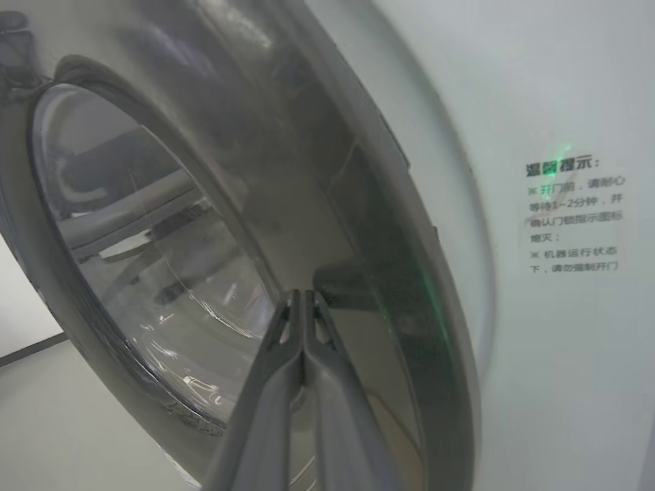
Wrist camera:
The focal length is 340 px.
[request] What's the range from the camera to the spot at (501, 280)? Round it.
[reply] about 15 cm
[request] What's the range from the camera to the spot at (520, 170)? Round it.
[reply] about 13 cm
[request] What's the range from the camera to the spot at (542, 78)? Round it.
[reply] about 12 cm
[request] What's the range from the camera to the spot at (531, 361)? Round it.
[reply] about 16 cm
